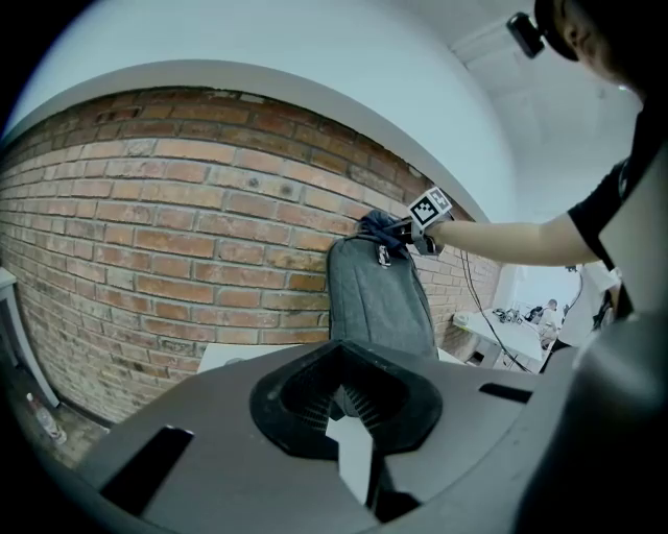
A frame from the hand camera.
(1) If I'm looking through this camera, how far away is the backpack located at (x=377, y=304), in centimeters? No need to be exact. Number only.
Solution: 31
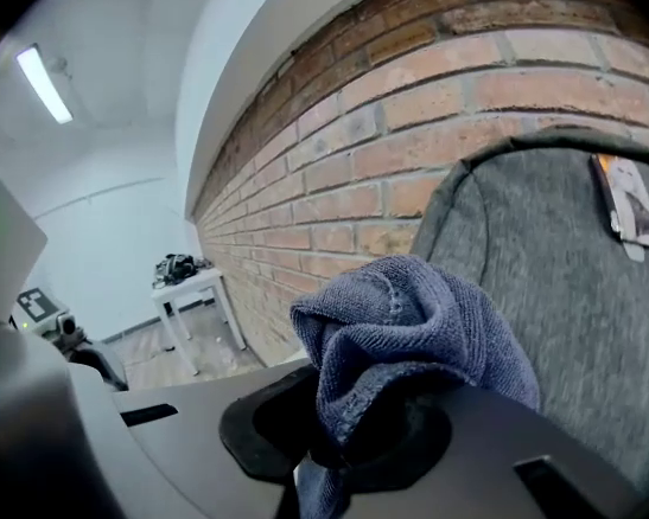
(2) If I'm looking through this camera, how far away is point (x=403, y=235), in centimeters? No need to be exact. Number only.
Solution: 24
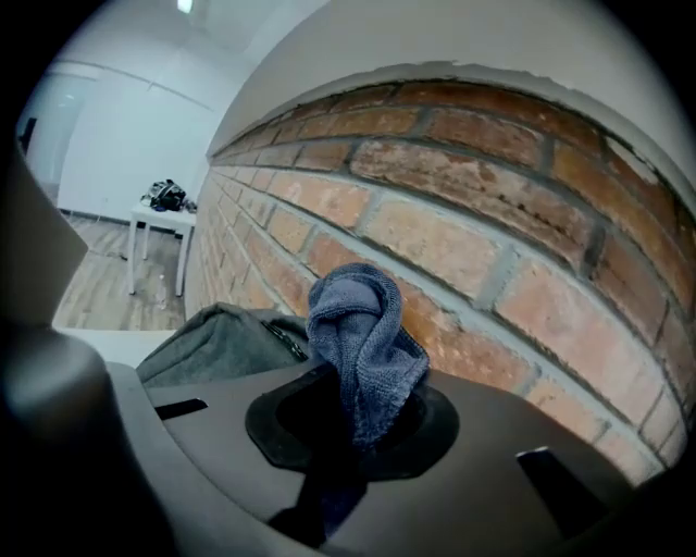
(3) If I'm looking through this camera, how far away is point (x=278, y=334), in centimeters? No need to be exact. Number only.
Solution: 13
